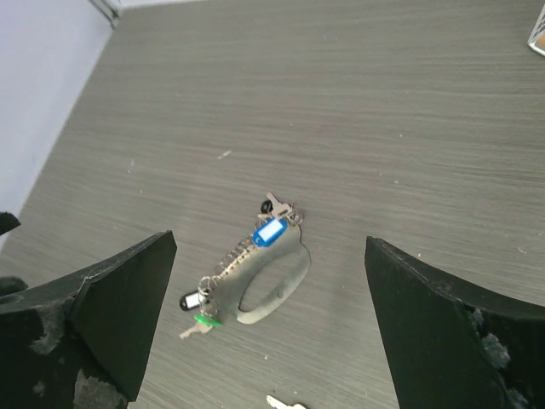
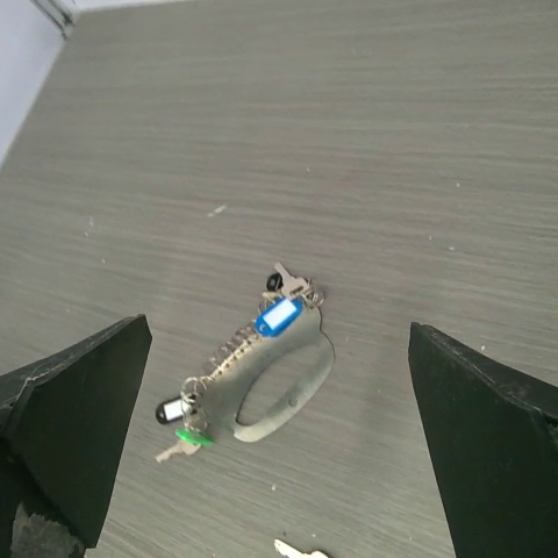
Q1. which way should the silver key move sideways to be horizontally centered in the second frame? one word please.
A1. Right.

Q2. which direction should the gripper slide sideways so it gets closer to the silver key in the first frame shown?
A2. Left.

